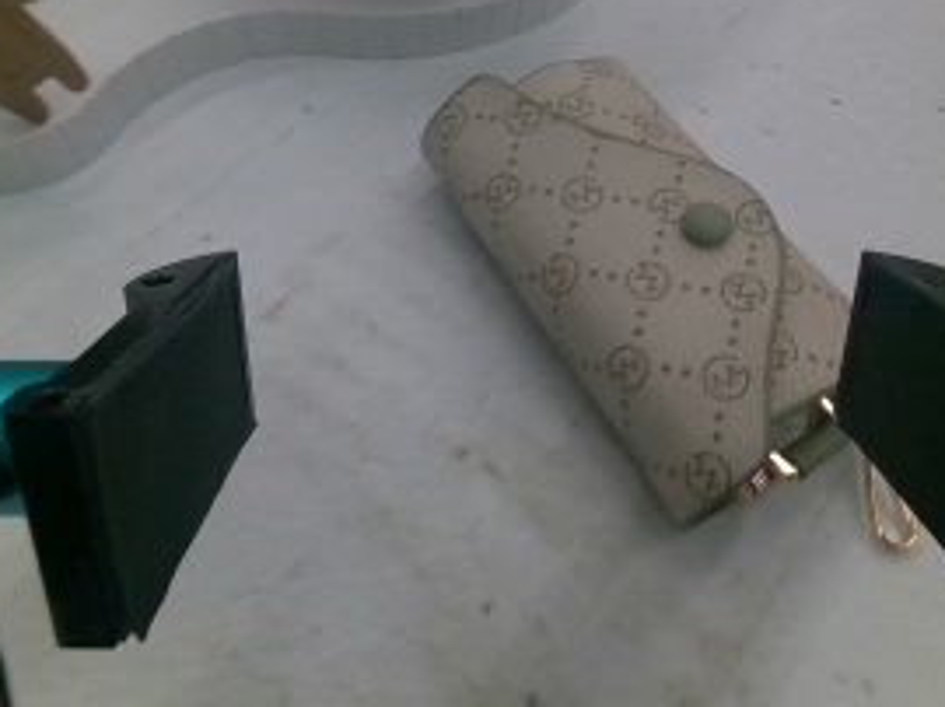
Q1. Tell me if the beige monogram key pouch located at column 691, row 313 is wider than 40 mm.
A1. yes

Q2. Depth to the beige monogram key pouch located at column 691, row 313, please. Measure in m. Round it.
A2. 0.15 m

